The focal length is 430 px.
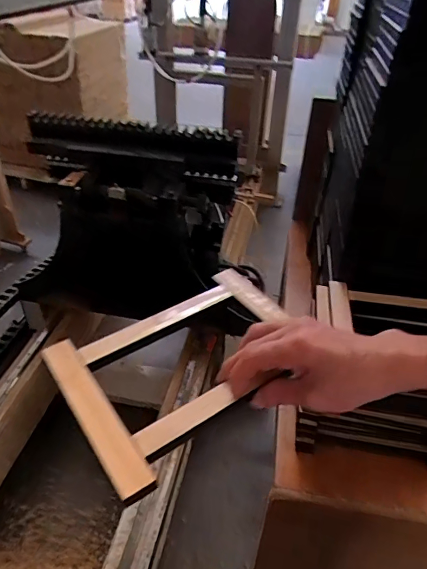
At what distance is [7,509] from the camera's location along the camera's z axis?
1505mm

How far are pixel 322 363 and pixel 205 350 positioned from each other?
1398mm

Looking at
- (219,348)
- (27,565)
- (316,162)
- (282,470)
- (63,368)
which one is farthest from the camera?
(219,348)

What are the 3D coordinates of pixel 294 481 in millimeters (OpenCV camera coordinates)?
(131, 319, 700)

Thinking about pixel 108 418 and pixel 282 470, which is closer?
pixel 108 418

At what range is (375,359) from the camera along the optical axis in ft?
1.155

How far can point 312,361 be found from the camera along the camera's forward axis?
1.150 ft

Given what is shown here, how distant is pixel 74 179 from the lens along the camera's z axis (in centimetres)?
155.1

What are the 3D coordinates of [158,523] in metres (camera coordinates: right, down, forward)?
(-0.150, 0.652, 1.179)

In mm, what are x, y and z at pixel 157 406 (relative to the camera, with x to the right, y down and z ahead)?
(-236, 519, 1834)

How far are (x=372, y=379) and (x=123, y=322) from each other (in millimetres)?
1666

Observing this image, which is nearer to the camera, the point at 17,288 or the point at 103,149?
the point at 103,149

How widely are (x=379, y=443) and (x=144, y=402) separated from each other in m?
1.313

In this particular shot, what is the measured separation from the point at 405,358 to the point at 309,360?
8.2 centimetres

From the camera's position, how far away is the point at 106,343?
43.7 cm

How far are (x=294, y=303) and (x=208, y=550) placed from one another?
849 mm

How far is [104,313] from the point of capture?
181.9 cm

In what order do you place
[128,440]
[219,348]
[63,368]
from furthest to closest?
[219,348] > [63,368] > [128,440]

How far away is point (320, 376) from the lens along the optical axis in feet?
1.164

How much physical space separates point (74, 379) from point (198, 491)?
126.3 centimetres

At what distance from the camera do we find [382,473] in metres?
0.682

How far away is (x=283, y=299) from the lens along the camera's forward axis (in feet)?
4.275

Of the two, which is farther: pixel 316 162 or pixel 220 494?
pixel 220 494
